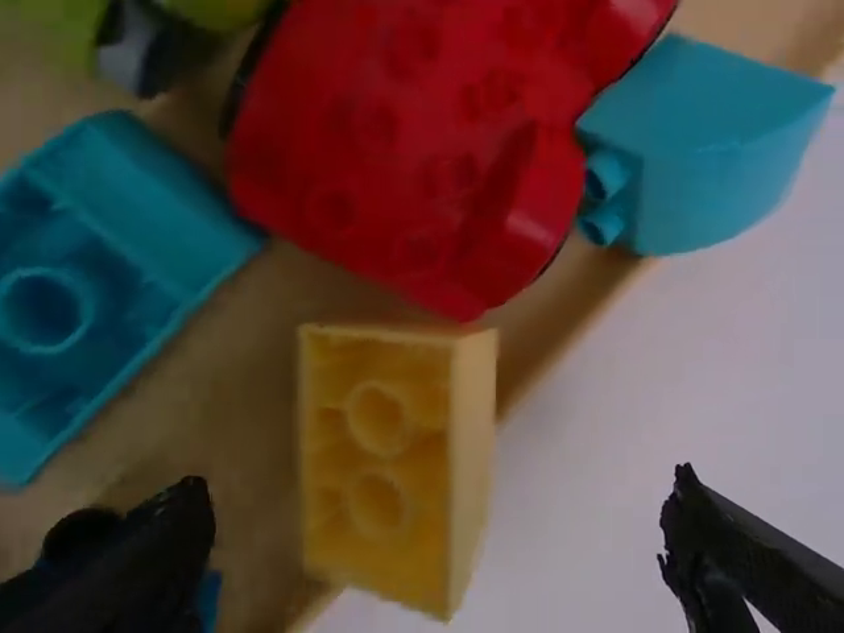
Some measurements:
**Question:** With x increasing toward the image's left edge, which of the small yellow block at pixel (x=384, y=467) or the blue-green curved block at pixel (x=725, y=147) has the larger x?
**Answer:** the small yellow block

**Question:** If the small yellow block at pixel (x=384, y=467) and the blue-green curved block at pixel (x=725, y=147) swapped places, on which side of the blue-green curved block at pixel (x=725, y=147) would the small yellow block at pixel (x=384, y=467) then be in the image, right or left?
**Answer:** right

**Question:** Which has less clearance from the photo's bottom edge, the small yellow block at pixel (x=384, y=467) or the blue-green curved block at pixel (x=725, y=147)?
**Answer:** the small yellow block

